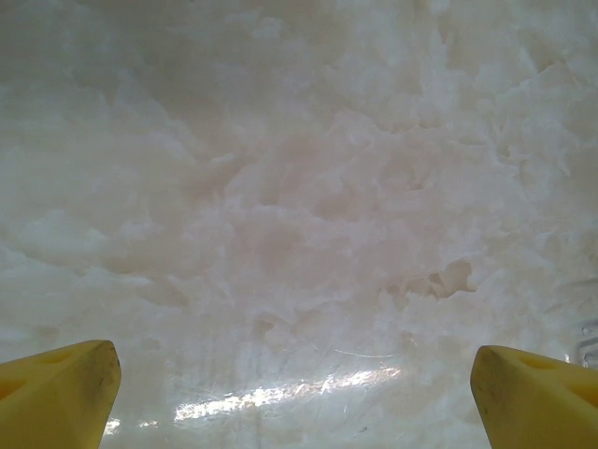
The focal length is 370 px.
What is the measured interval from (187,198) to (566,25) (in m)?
0.336

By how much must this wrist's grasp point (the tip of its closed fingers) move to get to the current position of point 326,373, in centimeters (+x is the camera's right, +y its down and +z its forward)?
(2.2, 6.5, 15.7)

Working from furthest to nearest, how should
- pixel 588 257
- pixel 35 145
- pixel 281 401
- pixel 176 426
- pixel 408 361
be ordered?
pixel 588 257 → pixel 408 361 → pixel 281 401 → pixel 176 426 → pixel 35 145

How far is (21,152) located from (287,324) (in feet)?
0.588

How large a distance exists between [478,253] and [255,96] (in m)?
0.205

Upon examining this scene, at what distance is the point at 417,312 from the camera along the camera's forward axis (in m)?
0.271

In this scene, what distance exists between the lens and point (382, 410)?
0.872 ft

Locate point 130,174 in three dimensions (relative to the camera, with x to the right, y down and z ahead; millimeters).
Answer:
(-92, -30, 207)

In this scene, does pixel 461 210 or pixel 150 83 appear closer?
pixel 150 83

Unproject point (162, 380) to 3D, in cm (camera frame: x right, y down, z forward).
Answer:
(-7.8, 9.1, 21.7)

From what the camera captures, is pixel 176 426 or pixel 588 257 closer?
pixel 176 426

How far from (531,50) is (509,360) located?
0.307m

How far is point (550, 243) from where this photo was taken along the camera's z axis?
30.9cm

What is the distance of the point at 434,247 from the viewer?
27.2cm

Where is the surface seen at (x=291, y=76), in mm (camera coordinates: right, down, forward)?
(-1, -96, 232)

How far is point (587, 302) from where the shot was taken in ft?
1.071

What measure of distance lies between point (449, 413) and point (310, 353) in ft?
0.436

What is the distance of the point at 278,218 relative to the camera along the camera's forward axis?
23.5 centimetres

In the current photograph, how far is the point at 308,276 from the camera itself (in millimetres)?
243

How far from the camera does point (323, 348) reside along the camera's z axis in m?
0.249

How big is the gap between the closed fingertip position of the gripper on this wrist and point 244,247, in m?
0.140

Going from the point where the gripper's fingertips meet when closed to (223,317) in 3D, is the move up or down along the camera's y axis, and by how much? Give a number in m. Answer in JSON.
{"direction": "down", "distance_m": 0.021}

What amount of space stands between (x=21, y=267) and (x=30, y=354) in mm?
47

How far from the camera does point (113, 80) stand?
7.94 inches

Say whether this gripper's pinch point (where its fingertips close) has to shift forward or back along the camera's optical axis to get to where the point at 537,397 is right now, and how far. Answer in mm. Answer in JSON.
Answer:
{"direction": "back", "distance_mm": 23}

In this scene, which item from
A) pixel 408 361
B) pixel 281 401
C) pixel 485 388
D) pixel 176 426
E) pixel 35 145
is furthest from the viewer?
pixel 408 361

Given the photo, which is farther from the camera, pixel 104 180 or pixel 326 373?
pixel 326 373
